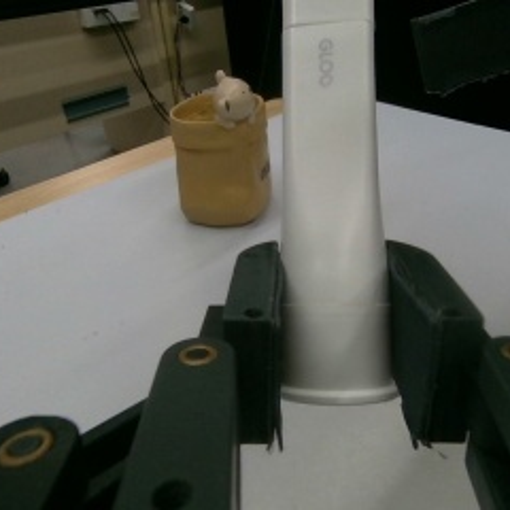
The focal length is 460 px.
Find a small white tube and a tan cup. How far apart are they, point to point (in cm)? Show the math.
Small white tube: pixel (334, 245), depth ≈ 8.4 cm
Tan cup: pixel (222, 154), depth ≈ 30.9 cm
Gap across the image ≈ 8.3 cm
Depth gap = 30.9 − 8.4 = 22.5 cm
Straight-line distance = √(gap across the image² + depth gap²) = √(8.3² + 22.5²) = 24.0 cm
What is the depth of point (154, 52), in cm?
145.5
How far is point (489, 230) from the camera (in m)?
0.322
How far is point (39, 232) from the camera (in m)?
0.348
